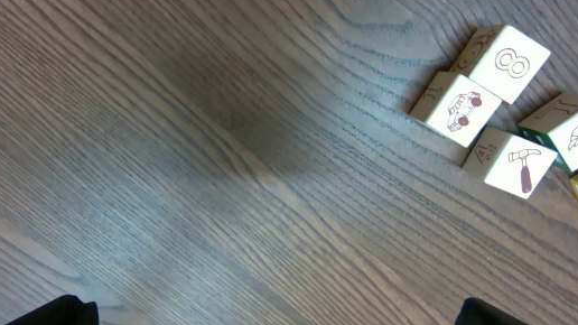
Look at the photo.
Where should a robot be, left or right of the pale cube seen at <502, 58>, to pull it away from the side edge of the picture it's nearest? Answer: Left.
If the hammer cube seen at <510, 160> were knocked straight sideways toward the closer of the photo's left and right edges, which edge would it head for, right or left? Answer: Right.
